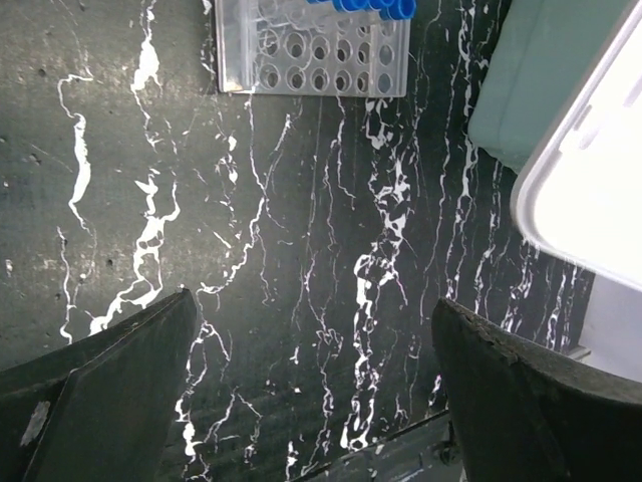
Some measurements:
Tell me the distance from the viewpoint to the surface at (23,359). I need it in cm.
24.4 cm
Tell me the distance from the viewpoint to the surface at (70,311). I need it in cm.
25.4 cm
Tell me the distance from the viewpoint to the surface at (387,248). I need it in cm.
40.3 cm
Tell me the distance from the viewpoint to the surface at (632,213). I need it in cm.
24.0 cm
Tell me the distance from the viewpoint to the surface at (502,100). I need it in cm.
39.8 cm
Tell me the distance from the viewpoint to the surface at (624,351). I need it in cm.
72.4 cm
From where this photo was taken, how far away is the surface at (155,335), in cm?
11.1 cm
What's the spatial distance between the surface at (387,248) and the surface at (155,335), in cm?
31.1 cm
